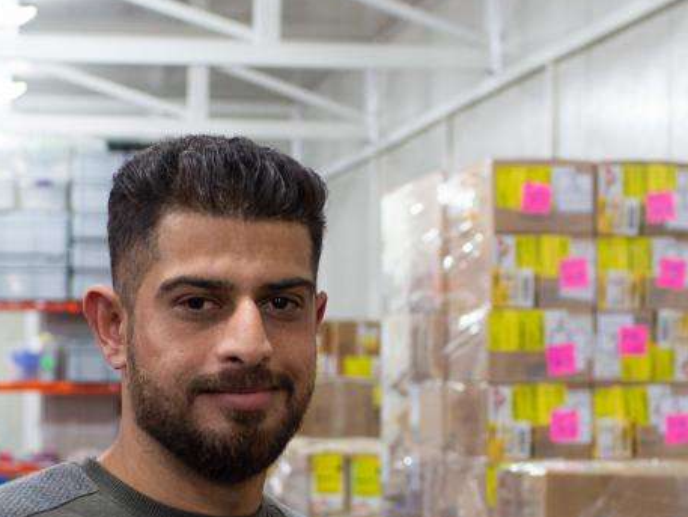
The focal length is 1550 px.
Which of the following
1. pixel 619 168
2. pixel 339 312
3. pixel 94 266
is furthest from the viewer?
pixel 339 312

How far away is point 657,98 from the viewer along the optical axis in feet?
26.0

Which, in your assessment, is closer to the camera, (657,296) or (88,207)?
(657,296)

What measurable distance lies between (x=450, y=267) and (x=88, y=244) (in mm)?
5628

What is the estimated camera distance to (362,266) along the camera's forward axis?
49.5 ft

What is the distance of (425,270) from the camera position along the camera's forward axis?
5.97 metres

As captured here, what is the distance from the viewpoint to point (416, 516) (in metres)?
5.81

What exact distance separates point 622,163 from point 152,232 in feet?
13.3

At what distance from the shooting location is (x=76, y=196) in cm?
1098

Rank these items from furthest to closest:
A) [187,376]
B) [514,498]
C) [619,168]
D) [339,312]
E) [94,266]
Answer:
[339,312]
[94,266]
[619,168]
[514,498]
[187,376]

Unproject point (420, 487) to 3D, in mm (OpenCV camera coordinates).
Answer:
(288, 862, 5835)

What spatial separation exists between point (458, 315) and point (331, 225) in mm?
10626

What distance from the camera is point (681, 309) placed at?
5.61 metres

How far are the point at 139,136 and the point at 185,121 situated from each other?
4.21 feet

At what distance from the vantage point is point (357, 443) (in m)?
7.49

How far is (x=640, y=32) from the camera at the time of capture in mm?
8204

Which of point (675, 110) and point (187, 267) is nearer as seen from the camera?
point (187, 267)

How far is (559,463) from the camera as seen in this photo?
409 centimetres

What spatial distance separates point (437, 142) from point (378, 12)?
184 centimetres

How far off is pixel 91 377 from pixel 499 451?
20.2 ft

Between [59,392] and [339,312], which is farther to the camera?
[339,312]

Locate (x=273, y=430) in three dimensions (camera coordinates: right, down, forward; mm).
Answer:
(-78, 188, 1694)

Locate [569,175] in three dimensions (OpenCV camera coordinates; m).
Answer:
(0.78, -0.29, 5.48)
